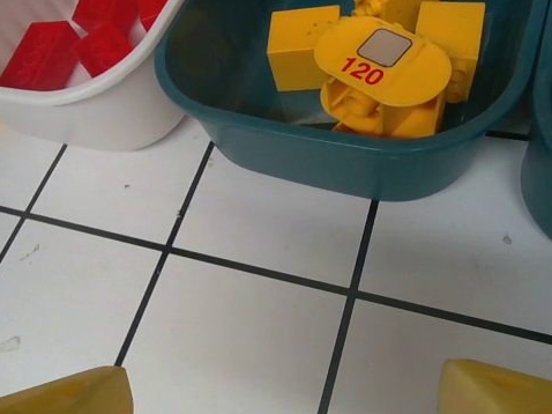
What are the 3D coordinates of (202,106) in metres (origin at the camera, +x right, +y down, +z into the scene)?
(-0.031, -0.042, 0.194)

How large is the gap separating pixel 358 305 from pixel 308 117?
11.1 centimetres

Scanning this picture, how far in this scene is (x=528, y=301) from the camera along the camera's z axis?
19.4cm

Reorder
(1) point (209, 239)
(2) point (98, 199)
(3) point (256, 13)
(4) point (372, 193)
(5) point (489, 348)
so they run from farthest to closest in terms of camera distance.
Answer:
(3) point (256, 13), (2) point (98, 199), (1) point (209, 239), (4) point (372, 193), (5) point (489, 348)

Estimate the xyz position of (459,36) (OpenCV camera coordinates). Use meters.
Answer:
(0.090, -0.084, 0.227)

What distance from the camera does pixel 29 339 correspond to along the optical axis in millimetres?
231

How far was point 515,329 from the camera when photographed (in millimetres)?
190

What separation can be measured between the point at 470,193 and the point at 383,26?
0.293ft

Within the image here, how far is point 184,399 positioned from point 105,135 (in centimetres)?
14.5

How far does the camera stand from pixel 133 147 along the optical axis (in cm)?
26.7

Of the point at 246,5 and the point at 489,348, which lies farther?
the point at 246,5

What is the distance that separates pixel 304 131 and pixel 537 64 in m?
0.089

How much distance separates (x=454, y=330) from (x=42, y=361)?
198mm

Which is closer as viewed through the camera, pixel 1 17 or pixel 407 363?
pixel 407 363

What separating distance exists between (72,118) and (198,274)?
0.336 feet

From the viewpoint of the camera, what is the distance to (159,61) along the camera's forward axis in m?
0.211

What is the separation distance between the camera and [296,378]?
7.76 inches

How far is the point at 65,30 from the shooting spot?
0.309 meters

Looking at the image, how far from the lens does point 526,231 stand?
0.208 metres

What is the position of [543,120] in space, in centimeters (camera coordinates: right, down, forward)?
(9.1, -2.9, 15.6)

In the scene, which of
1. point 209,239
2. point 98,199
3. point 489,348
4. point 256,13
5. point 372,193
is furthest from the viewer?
point 256,13

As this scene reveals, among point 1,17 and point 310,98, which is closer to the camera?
point 310,98

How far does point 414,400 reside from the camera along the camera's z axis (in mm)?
184
